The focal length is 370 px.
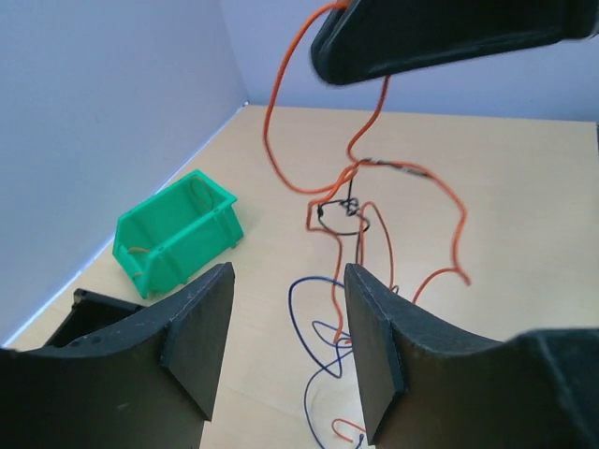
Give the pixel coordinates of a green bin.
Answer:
(172, 238)

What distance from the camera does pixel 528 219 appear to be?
0.488 m

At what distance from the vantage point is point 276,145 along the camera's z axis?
29.05 inches

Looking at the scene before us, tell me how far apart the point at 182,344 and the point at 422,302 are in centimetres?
39.3

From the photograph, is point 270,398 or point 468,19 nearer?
point 468,19

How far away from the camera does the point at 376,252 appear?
500mm

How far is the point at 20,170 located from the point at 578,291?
715 mm

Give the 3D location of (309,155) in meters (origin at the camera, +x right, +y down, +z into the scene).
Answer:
(0.013, -0.139, 0.689)

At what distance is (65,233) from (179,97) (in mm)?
331

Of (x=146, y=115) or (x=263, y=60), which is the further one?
(x=263, y=60)

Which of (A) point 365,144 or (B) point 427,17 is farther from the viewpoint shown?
(A) point 365,144

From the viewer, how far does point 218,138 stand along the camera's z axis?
0.803 metres

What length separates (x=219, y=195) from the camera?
1.764 feet

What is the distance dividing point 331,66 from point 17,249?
22.61 inches

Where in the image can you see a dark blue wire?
(295, 323)

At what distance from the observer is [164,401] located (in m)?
0.073

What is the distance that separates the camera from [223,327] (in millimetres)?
126

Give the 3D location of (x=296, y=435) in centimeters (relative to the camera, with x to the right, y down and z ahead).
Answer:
(-0.6, 20.3, 35.9)

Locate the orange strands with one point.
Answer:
[348, 178]

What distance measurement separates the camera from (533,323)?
0.390 meters
